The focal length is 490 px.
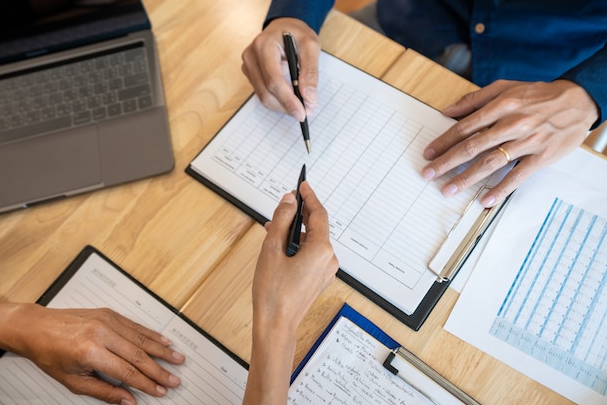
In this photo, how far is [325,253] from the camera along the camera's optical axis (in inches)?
24.1

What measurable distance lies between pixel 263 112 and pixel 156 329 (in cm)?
40

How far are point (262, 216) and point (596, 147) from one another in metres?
0.77

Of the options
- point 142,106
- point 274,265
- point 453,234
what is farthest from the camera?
point 142,106

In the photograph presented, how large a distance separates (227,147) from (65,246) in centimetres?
31

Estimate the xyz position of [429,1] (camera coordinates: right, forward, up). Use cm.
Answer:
(27, 106, 44)

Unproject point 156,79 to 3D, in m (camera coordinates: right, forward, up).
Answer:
(-0.27, 0.90, 0.23)

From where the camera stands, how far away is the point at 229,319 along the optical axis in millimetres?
723

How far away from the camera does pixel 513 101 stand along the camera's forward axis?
0.77m

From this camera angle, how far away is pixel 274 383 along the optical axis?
1.90 feet

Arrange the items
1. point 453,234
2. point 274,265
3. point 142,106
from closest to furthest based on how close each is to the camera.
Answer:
point 274,265 < point 453,234 < point 142,106

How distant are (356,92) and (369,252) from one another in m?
0.29

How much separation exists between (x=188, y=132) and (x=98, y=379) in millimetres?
424

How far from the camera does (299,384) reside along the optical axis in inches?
26.5

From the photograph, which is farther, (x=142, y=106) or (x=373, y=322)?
(x=142, y=106)

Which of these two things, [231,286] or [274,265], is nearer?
[274,265]

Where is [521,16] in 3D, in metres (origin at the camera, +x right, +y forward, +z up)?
(0.42, 0.93, 0.36)

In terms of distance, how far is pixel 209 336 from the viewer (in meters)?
0.71

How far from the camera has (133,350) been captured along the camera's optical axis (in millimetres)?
689

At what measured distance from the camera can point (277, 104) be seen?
0.83 meters

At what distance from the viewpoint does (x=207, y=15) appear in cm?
97

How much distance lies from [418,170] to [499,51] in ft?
1.28

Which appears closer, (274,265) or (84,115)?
(274,265)
